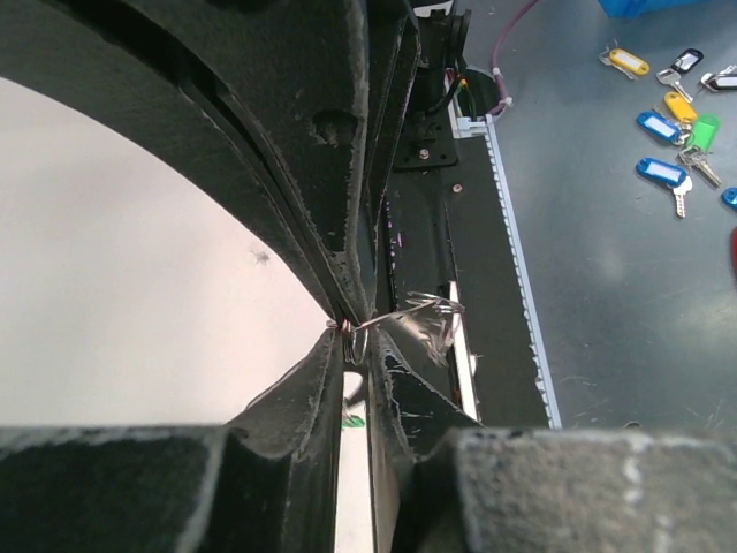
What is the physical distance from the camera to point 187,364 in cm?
45.4

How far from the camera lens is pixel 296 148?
0.079 metres

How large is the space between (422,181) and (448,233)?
69 millimetres

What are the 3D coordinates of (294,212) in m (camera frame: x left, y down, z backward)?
(0.014, -0.012, -0.096)

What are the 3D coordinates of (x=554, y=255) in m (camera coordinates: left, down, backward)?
(-0.181, -0.021, -0.486)

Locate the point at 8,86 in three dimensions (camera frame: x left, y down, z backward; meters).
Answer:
(0.460, -0.242, -0.618)

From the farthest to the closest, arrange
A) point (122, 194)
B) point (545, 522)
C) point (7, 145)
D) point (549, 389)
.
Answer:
point (7, 145) → point (122, 194) → point (549, 389) → point (545, 522)

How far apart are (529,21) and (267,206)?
2.168ft

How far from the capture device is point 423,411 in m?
0.084

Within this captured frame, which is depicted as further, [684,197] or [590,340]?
[684,197]

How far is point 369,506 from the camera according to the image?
39.9cm

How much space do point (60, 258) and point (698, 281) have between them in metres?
0.634

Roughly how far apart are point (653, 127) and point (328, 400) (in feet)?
1.912

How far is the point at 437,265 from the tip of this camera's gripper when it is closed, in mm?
345

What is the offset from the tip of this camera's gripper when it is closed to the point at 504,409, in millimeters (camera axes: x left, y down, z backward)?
(-121, 95, -274)

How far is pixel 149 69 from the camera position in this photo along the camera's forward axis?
61mm

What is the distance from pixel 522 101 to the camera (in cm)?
57.3

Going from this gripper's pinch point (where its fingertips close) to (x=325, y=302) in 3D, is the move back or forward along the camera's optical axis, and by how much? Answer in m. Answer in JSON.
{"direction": "back", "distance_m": 0.020}

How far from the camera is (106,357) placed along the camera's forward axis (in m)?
0.458

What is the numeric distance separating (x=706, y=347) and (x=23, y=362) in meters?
0.628

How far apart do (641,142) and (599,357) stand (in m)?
0.258

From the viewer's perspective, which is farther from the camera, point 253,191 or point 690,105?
point 690,105

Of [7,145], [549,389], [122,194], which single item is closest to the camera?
[549,389]

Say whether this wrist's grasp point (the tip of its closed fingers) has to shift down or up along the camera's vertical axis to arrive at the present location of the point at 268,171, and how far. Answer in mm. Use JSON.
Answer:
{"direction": "up", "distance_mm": 37}

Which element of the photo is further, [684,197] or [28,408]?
[684,197]

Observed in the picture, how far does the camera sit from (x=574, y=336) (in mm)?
449

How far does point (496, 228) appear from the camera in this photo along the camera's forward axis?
0.500m
